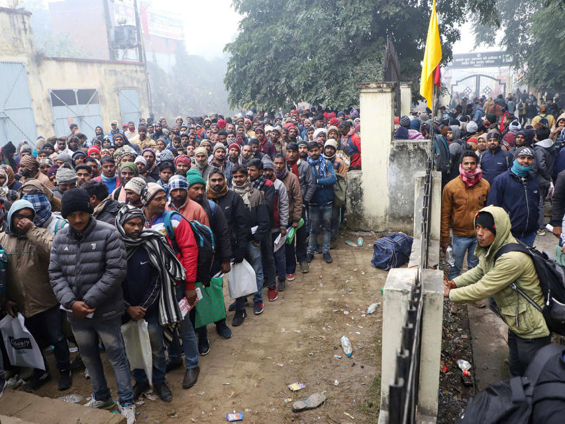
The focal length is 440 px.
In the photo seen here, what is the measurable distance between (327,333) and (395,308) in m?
2.64

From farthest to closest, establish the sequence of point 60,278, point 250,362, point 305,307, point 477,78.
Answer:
point 477,78 > point 305,307 > point 250,362 > point 60,278

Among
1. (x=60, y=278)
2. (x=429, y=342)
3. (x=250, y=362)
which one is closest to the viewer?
(x=429, y=342)

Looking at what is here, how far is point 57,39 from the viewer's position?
33.7 meters

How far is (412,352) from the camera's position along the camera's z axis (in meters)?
1.87

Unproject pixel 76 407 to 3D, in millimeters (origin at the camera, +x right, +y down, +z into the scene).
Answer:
(-1649, 1568, 3589)

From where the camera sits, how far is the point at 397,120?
11644 millimetres

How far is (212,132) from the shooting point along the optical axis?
1228 cm

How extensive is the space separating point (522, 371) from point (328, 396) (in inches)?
64.2

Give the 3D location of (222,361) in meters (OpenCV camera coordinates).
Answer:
(-0.63, 1.57, 4.67)

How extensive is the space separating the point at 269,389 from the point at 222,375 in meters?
0.54

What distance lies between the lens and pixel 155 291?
3.85 metres

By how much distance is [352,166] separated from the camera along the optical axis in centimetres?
827

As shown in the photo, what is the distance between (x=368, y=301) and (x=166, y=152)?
15.4 feet

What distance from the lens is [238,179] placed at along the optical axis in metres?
5.36

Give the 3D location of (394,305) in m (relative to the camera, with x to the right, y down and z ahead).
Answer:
(0.65, 0.54, 2.58)

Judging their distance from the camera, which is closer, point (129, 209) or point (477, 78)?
point (129, 209)

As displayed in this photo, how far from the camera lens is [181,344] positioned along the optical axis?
4871 millimetres

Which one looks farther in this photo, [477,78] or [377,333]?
[477,78]

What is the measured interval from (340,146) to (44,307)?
5.94 meters

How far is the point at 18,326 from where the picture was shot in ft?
13.8

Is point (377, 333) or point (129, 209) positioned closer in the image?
point (129, 209)

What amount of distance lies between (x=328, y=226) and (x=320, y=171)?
931 millimetres
